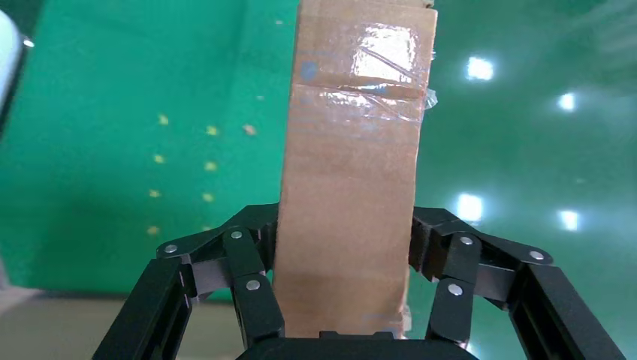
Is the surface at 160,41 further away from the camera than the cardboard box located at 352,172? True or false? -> True.
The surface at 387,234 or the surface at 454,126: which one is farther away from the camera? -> The surface at 454,126.
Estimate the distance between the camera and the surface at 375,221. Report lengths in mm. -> Approx. 125mm.
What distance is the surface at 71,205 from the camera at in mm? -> Approx. 429mm.
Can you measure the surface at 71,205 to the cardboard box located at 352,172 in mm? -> Approx. 460mm.
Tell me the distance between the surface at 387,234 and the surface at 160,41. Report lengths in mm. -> Approx. 490mm.
